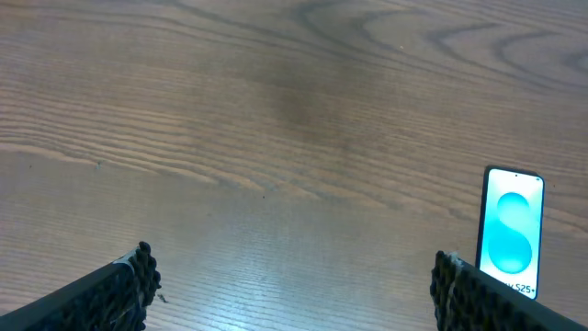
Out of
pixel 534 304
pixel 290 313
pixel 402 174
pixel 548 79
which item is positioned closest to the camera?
pixel 534 304

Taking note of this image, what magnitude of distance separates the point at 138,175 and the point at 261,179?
15.8 centimetres

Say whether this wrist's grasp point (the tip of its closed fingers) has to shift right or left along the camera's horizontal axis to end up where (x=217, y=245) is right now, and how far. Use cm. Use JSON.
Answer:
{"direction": "left", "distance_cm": 9.7}

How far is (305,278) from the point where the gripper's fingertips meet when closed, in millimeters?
292

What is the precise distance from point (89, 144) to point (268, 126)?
0.234 m

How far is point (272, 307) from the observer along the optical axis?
36.2cm

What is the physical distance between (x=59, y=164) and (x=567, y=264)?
66.5cm

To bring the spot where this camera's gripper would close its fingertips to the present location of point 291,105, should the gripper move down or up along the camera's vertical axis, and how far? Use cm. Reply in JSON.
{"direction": "up", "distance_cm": 11.4}

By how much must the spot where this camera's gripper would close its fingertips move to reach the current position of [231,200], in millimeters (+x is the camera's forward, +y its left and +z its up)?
(284, 82, -11)

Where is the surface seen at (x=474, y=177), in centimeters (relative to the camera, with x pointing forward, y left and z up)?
(39.3, -23.6, -1.6)

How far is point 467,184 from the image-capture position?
1.284ft

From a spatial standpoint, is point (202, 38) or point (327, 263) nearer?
point (327, 263)

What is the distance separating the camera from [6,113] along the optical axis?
0.388m

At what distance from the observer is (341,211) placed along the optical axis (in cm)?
38.1

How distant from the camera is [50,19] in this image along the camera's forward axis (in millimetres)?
409

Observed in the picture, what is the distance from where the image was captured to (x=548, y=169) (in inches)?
15.66

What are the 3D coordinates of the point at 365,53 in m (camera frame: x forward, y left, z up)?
(0.415, -0.096, 0.156)

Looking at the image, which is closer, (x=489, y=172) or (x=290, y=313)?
(x=290, y=313)

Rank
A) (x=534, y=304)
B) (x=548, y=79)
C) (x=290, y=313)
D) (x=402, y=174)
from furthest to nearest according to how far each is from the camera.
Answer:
(x=548, y=79), (x=402, y=174), (x=290, y=313), (x=534, y=304)

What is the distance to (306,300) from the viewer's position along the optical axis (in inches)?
14.34

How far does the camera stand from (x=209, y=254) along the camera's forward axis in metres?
0.369

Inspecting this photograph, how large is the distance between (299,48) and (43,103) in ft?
1.144

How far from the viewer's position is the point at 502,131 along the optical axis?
404 millimetres

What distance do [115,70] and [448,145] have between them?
18.15 inches

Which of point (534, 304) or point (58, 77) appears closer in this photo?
point (534, 304)

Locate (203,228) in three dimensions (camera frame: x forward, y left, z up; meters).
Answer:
(0.373, 0.116, -0.079)

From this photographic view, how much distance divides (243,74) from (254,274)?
26.2cm
